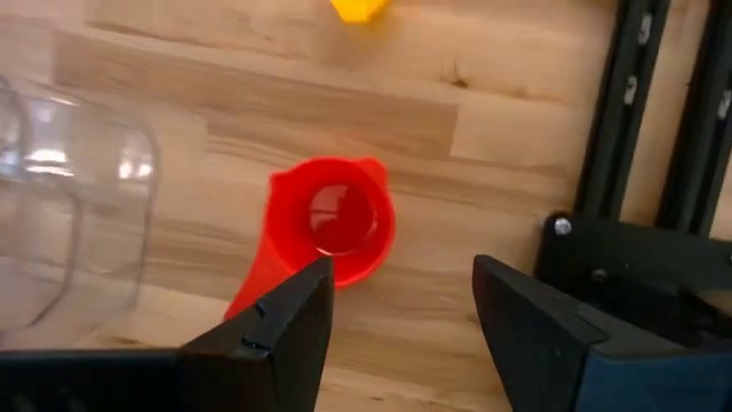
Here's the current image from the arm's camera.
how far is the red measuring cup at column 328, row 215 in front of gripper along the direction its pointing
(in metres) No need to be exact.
0.14m
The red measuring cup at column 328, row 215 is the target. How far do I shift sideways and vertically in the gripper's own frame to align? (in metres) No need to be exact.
0.04m to the left and 0.04m down
